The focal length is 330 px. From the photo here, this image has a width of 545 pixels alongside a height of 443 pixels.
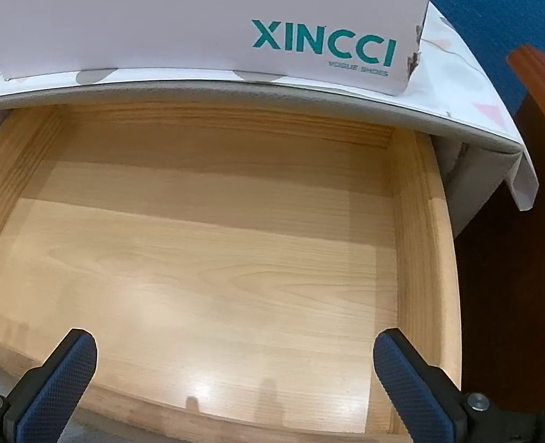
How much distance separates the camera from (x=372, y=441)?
137 mm

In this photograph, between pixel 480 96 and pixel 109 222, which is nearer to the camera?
pixel 480 96

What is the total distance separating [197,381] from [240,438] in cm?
8.8

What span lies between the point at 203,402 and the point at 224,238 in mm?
134

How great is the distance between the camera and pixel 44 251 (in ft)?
0.85

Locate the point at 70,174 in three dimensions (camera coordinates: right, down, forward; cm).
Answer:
(-21.6, -5.4, 30.8)

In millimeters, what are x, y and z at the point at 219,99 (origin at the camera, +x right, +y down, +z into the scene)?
(-28, -69, 176)

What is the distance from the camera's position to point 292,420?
0.20 metres

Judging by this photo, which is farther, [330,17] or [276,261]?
[276,261]

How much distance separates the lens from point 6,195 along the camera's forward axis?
0.27 meters

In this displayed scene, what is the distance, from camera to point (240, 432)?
0.14 m

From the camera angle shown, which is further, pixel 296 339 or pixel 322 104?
pixel 296 339

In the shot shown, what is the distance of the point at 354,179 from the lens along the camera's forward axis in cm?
31.6

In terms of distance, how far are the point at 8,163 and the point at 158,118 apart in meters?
0.18

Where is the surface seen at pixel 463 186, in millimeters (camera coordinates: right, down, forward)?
(146, -27, 221)

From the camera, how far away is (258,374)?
0.22 meters

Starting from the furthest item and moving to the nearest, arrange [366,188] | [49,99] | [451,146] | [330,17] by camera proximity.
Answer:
[366,188] → [451,146] → [49,99] → [330,17]

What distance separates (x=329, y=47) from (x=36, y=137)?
0.34m

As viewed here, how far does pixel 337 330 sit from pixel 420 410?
172 millimetres

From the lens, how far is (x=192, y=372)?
218 mm

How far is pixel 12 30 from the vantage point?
0.487 ft

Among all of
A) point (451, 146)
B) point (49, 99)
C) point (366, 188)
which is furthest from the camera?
point (366, 188)

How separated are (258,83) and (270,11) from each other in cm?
4.2
